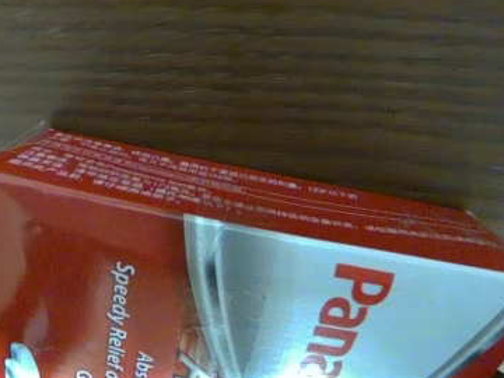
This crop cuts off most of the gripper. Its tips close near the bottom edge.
Right now, the red box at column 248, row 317 is 3.1 cm from the gripper tips.
